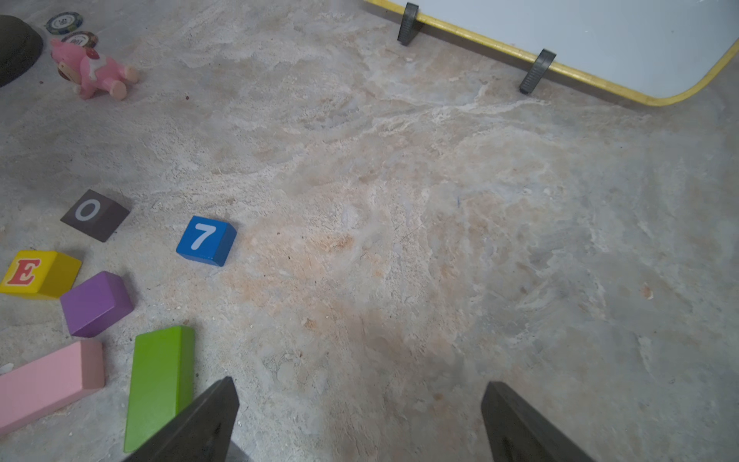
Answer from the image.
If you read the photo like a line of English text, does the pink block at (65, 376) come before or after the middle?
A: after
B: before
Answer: B
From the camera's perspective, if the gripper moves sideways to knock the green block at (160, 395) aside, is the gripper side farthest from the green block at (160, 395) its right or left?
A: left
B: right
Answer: B
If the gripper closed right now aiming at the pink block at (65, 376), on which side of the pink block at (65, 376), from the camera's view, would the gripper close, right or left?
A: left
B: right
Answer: B
